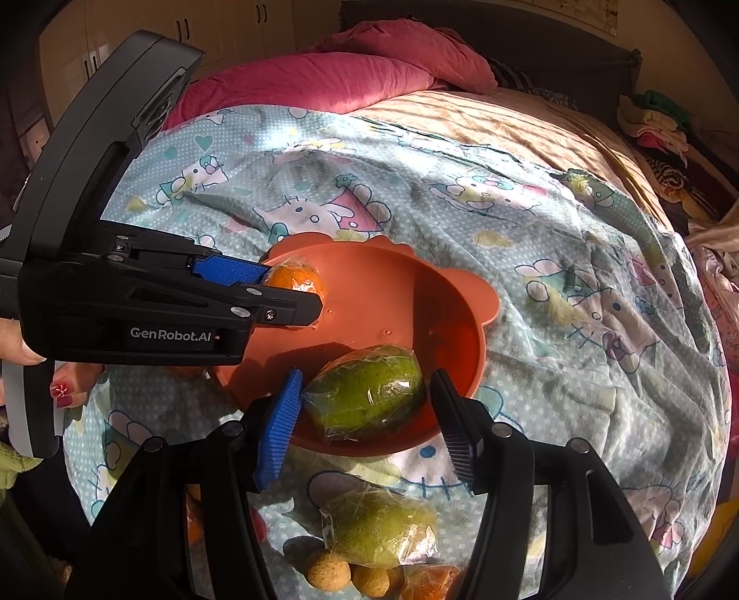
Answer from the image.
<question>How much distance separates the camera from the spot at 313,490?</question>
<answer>Estimated at 11.7 centimeters.</answer>
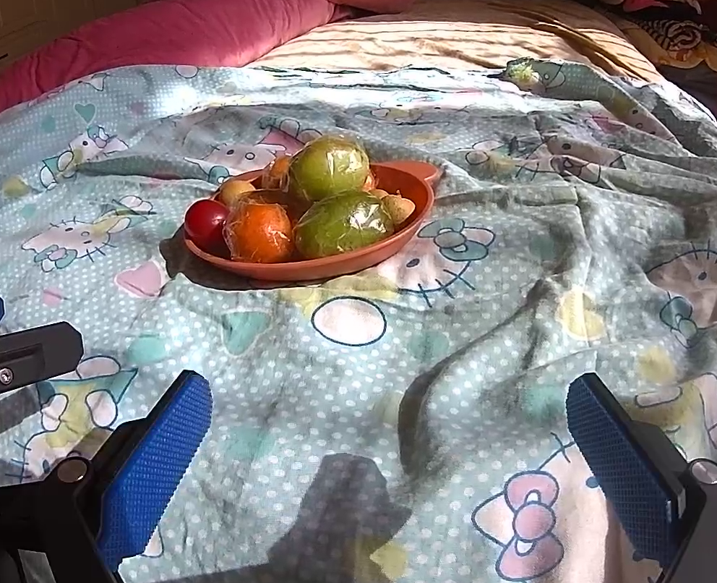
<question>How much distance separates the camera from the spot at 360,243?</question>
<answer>Estimated at 22.4 centimeters.</answer>
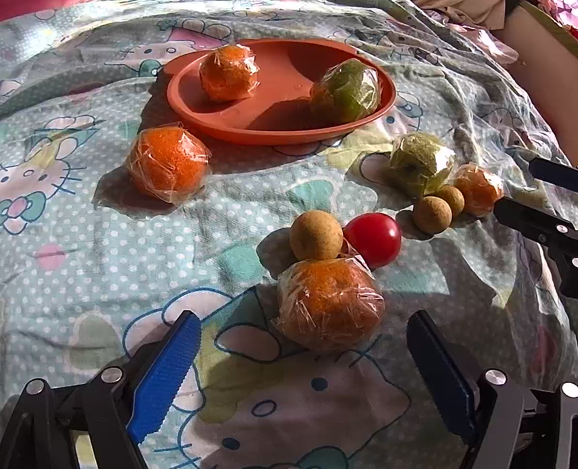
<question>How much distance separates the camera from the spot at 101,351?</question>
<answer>Estimated at 10.3 centimeters.</answer>
